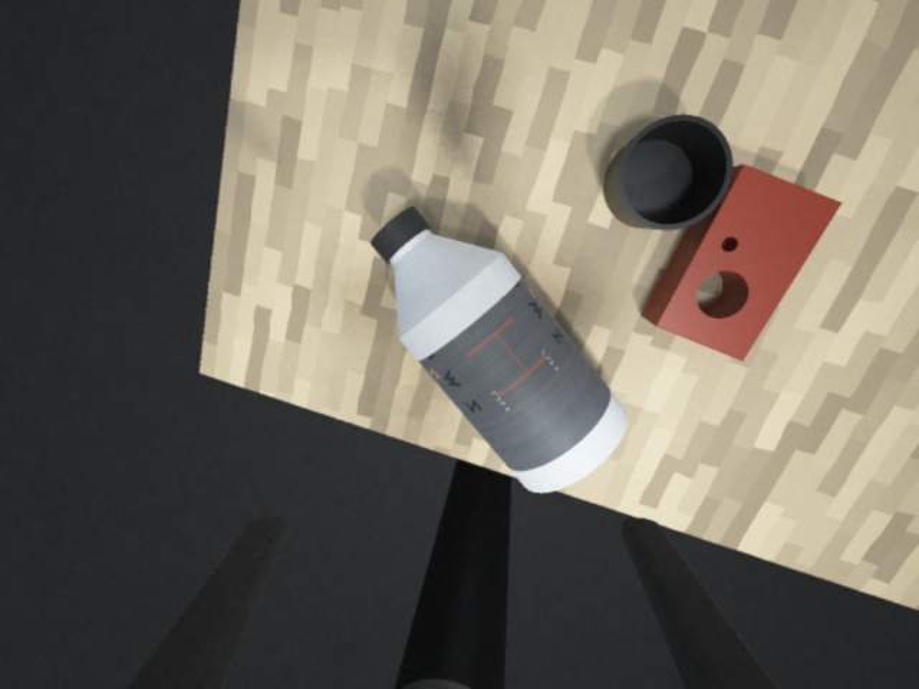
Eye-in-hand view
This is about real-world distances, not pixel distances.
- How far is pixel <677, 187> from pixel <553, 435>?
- 15 cm
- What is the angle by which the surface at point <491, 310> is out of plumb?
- 60°
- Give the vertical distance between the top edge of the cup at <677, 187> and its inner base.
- 4 cm
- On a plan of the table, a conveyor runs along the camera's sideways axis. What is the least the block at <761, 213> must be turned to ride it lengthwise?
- 69°
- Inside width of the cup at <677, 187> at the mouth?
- 4 cm
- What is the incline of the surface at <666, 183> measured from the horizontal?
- 0°
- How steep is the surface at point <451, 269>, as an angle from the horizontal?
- 46°
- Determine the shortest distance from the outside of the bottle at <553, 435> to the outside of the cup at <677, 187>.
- 6 cm
